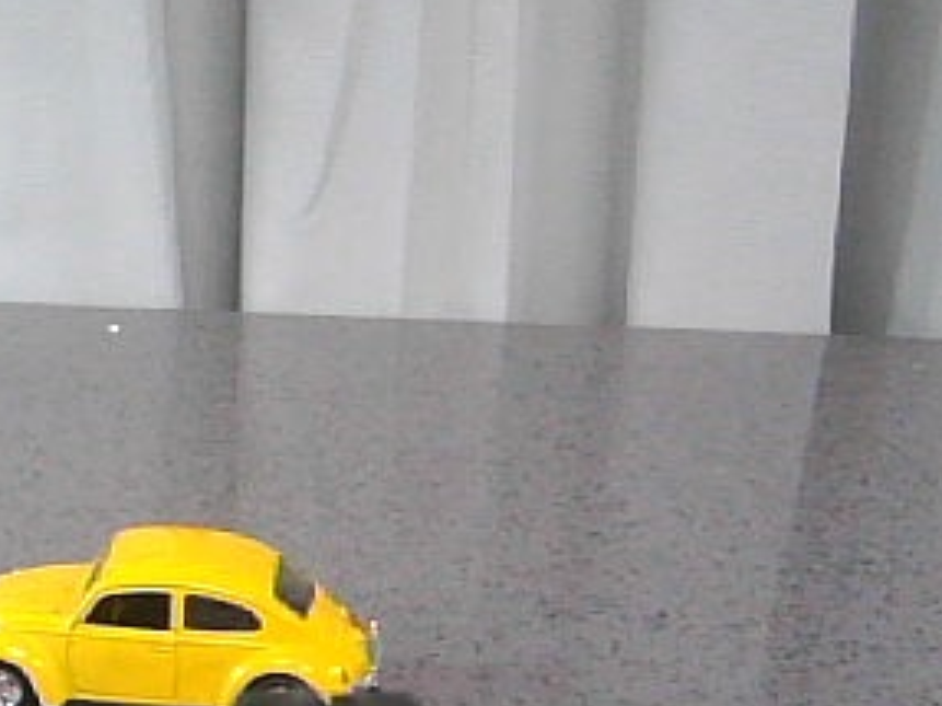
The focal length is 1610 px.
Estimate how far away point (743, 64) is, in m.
0.706
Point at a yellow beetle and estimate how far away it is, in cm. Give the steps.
Position in the image: (192, 618)
Edges: (147, 526), (152, 703)
Apparent size = √((152 − 147)² + (703 − 526)²) = 177 px
Real size ≈ 4.4 cm
Depth = focal length × real size ÷ apparent size = 1610 × 4.4 ÷ 177 = 40.0 cm
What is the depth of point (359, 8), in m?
0.699
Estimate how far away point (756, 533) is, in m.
0.527
